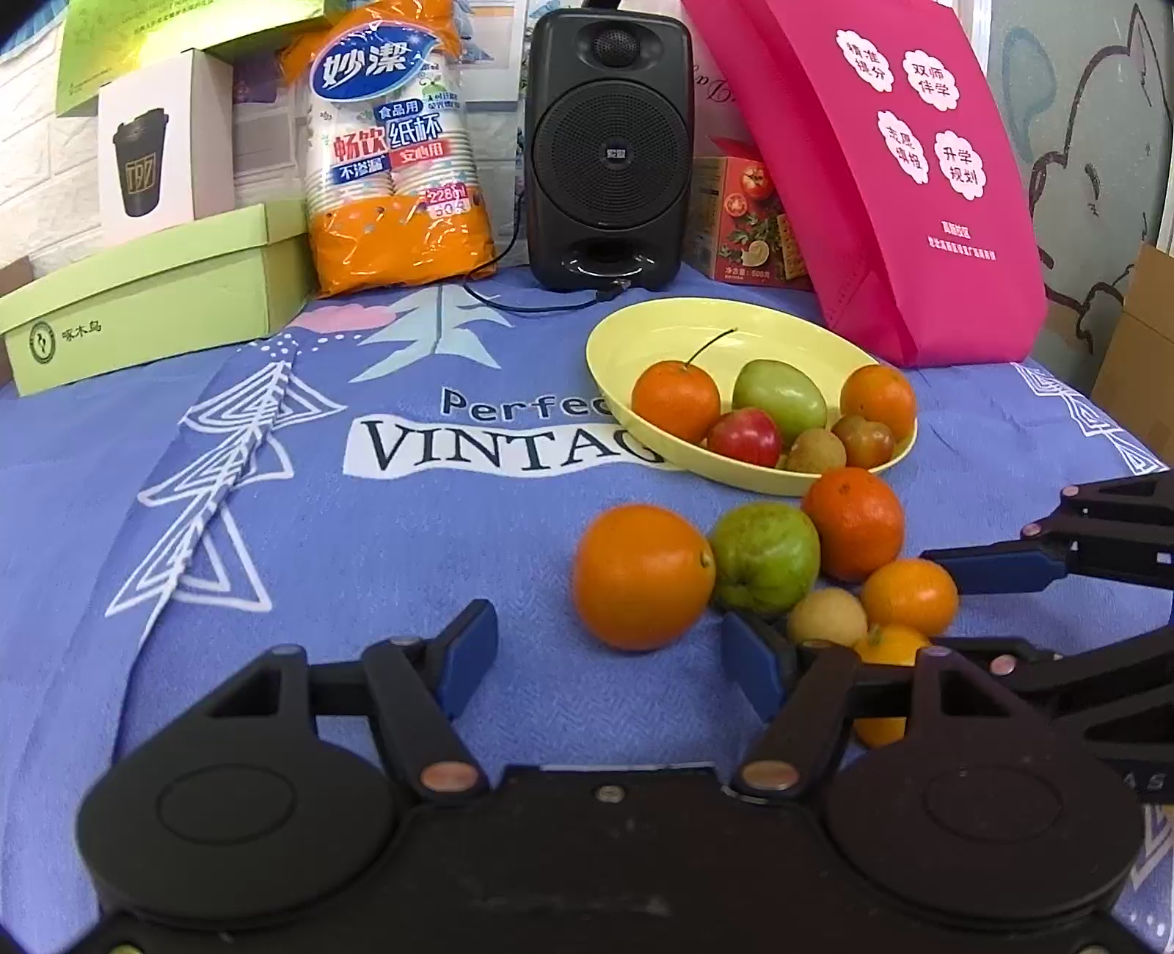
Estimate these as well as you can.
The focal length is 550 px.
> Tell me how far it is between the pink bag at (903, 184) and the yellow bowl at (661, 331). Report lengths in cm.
24.4 centimetres
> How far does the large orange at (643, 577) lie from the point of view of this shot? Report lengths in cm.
14.3 centimetres
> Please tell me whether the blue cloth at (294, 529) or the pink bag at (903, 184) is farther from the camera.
the pink bag
